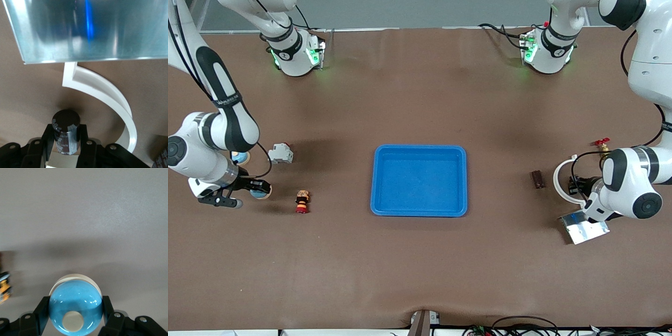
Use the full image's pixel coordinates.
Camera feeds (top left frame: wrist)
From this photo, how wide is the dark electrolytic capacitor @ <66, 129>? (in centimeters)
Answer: 2.3 cm
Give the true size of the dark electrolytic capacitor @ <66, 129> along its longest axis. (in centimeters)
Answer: 5.0 cm
